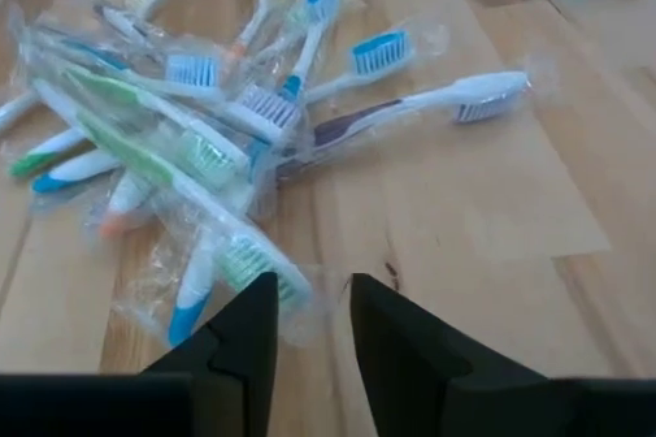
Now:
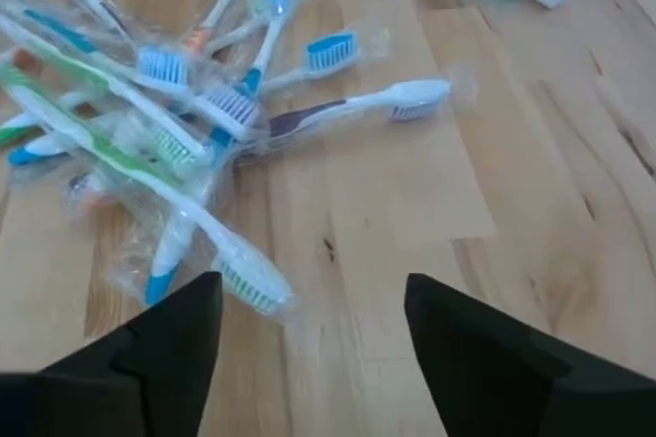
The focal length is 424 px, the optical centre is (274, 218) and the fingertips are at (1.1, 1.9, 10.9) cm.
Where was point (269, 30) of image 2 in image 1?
[309, 36]
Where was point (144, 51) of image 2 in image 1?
[175, 57]
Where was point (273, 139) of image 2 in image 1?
[318, 149]
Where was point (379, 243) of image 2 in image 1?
[457, 264]
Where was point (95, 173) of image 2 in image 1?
[118, 192]
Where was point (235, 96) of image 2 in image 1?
[272, 99]
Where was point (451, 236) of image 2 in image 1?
[551, 253]
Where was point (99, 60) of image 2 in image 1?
[129, 76]
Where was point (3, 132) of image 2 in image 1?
[29, 158]
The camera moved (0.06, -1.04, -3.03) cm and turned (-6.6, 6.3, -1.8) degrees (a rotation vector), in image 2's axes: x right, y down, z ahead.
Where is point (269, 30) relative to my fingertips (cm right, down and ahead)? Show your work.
Match in image 1: (309, 36)
Lens distortion: small
Corrected for the turn = (309, 36) rotated by (6.6, -6.3, 1.8) degrees = (270, -24)
Parallax in y = -24 - 30 = -54 px
Pixels from centre = -24 - 218 = -242 px
Depth = (focal length * move down - pixels from centre * move ahead) / parallax = (424 * (-1.04) - (-242) * (-3.03)) / (-54) = (-440.96 - 733.26) / (-54) = -1174.22 / (-54) = 21.7 cm
Right of the camera = (x - centre x) * depth / focal length = (269 - 274) * 21.7 / 424 = -0.3 cm
Down from the camera = (y - centre y) * depth / focal length = (30 - 218) * 21.7 / 424 = -9.6 cm
Offset = (right, down, depth) - fingertips = (-0.3, -9.6, 21.7) - (1.1, 1.9, 10.9) = (-1.4, -11.5, 10.8) cm
Between the fingers? no
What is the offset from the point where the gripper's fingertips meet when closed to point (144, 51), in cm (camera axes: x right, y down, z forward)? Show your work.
Match in image 1: (175, 57)
Lens distortion: small
Corrected for the turn = (175, 57) rotated by (6.6, -6.3, 1.8) degrees = (124, -12)
Parallax in y = -12 - 51 = -63 px
Pixels from centre = -12 - 218 = -230 px
Depth = (focal length * move down - pixels from centre * move ahead) / parallax = (424 * (-1.04) - (-230) * (-3.03)) / (-63) = (-440.96 - 696.9) / (-63) = -1137.86 / (-63) = 18.1 cm
Right of the camera = (x - centre x) * depth / focal length = (144 - 274) * 18.1 / 424 = -5.5 cm
Down from the camera = (y - centre y) * depth / focal length = (51 - 218) * 18.1 / 424 = -7.1 cm
Offset = (right, down, depth) - fingertips = (-5.5, -7.1, 18.1) - (1.1, 1.9, 10.9) = (-6.6, -9.0, 7.2) cm
Between the fingers? no
